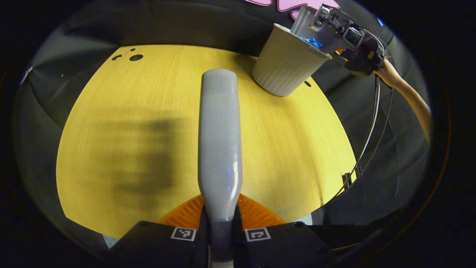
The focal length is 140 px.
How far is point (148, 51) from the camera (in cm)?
32.6
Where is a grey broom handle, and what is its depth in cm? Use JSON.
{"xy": [220, 137], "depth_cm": 9.7}
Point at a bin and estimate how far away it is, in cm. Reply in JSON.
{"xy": [287, 64], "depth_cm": 25.3}
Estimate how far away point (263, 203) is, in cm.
21.0
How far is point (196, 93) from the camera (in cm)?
28.3
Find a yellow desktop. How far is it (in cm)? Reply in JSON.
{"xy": [126, 115], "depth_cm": 21.8}
